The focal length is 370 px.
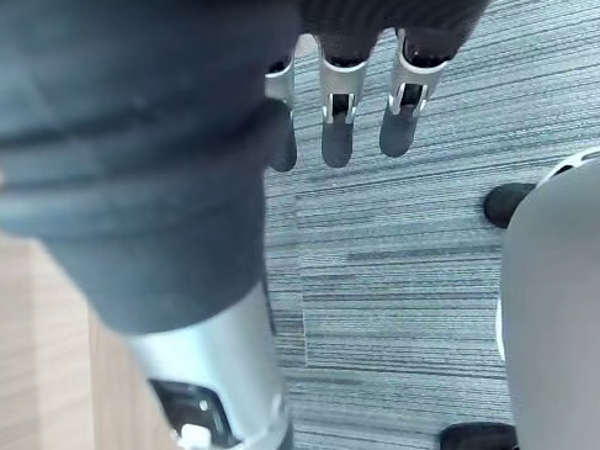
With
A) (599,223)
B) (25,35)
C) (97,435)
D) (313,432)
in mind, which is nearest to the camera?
(25,35)

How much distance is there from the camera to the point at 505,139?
560mm

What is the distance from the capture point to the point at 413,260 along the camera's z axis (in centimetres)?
60.2

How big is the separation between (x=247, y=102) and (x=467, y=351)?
24.13 inches

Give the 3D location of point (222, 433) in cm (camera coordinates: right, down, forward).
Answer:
(-1.4, 3.8, 6.5)

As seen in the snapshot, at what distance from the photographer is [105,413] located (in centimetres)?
74.2

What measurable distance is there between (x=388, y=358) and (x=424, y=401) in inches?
3.29

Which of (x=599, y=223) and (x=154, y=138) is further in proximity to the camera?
(x=599, y=223)

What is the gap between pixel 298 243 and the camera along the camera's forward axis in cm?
68.1

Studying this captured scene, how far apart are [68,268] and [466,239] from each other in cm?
59.4

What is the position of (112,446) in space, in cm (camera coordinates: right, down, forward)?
(-38.3, 45.3, 73.1)

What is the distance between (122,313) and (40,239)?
0.015m

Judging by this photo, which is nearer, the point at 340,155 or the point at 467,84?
the point at 340,155

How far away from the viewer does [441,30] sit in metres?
0.081

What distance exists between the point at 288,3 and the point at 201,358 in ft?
0.175

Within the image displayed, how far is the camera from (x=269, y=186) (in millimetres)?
710

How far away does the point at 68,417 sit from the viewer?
27.81 inches

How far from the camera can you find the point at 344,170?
25.71 inches

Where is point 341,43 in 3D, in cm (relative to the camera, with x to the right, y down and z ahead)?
(1.2, -5.5, 11.7)

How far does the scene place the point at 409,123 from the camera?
0.172 metres

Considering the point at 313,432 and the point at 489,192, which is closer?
the point at 489,192

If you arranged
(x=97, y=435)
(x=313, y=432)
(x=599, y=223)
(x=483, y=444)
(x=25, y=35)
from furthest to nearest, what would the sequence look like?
(x=97, y=435) → (x=313, y=432) → (x=483, y=444) → (x=599, y=223) → (x=25, y=35)

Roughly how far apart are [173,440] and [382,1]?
2.629ft
